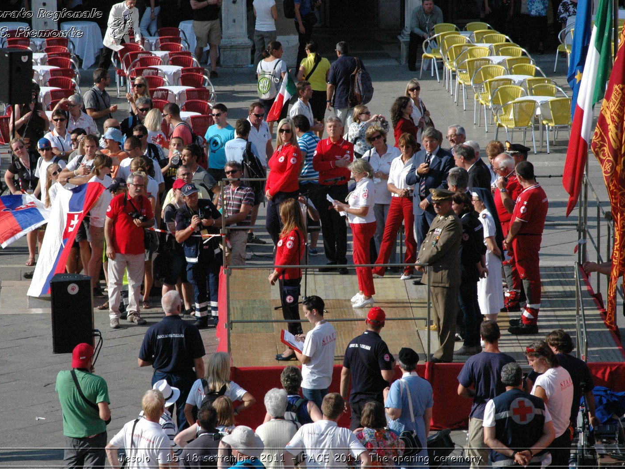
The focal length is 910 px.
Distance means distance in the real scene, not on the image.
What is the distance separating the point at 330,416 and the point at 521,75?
1228 centimetres

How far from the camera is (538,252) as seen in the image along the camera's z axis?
30.6ft

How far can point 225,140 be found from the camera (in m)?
12.2

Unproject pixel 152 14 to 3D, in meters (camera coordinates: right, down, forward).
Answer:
(-3.85, -5.29, 21.76)

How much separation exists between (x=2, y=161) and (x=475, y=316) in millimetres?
9703

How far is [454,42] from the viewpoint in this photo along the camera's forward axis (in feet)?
66.3

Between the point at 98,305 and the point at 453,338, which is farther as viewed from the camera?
the point at 98,305

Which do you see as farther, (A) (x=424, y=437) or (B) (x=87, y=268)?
(B) (x=87, y=268)

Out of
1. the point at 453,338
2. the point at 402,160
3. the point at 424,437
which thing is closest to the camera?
the point at 424,437

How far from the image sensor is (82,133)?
12.1 m

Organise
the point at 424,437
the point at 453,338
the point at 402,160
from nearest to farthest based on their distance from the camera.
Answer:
the point at 424,437 < the point at 453,338 < the point at 402,160

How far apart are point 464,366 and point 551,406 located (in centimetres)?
74

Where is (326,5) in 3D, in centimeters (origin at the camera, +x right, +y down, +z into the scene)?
(44, -721, 2852)

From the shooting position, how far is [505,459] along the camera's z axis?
671 cm

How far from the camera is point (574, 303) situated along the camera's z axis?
33.1 ft

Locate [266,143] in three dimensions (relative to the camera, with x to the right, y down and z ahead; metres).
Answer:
(-0.64, -1.28, 12.73)

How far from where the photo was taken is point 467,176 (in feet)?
29.8

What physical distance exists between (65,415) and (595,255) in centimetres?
743

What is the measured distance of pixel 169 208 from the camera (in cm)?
1010

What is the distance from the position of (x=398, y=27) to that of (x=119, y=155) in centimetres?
1836

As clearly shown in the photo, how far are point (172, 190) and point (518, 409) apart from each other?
16.9 feet

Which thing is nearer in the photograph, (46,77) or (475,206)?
(475,206)

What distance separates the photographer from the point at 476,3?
2824 cm
